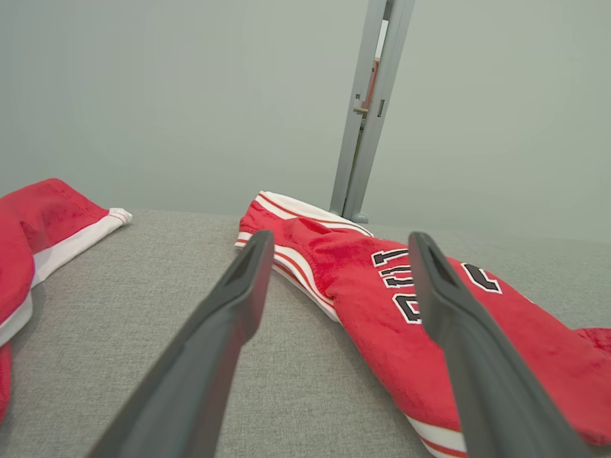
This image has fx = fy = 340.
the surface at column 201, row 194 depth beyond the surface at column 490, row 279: 44.4 cm
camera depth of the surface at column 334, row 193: 74.7 cm
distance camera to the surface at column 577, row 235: 87.5 cm
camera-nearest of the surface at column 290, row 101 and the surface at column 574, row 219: the surface at column 290, row 101
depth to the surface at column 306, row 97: 63.8 cm
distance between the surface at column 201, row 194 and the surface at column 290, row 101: 26.6 cm
